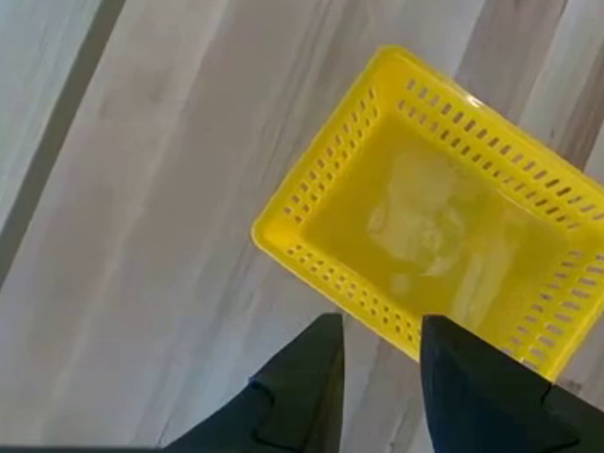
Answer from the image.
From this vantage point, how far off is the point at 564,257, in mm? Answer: Around 291 millimetres
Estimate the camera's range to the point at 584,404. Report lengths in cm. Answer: Around 6.7 centimetres
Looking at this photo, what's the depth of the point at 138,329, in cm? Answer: Around 31.2 centimetres
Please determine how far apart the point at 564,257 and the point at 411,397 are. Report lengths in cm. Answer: Around 11.4 centimetres
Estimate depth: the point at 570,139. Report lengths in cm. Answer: Around 30.1 centimetres
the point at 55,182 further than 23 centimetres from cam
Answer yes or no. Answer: Yes
